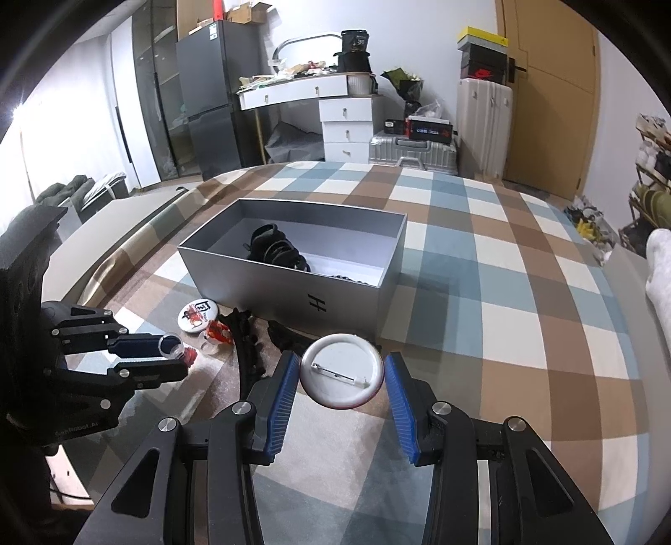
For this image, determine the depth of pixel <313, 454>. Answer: Around 13.5 cm
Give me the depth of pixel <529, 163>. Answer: Around 144.1 cm
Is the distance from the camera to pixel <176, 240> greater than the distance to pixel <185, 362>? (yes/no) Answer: Yes
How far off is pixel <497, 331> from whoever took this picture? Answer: Around 19.2 cm
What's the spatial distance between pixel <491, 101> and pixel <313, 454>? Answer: Around 162.6 cm
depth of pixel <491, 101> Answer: Around 95.1 cm
